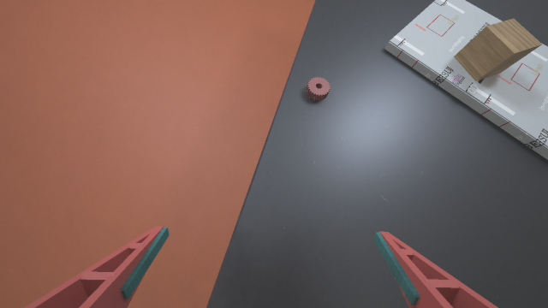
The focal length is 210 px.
- finger alignment to the block: Right 21.7cm, up 9.4cm.
- left-right and up-down from the gripper axis to the gear: Right 4.6cm, up 6.0cm.
- the book side-to-side offset from the gripper axis: Right 22.8cm.
